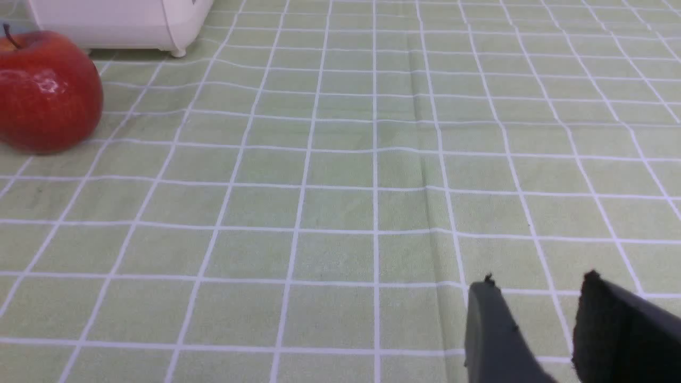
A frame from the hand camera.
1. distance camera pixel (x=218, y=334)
23.6 cm.
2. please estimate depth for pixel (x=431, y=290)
About 25.6 cm.
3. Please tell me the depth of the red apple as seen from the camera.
The red apple sits about 29.8 cm away.
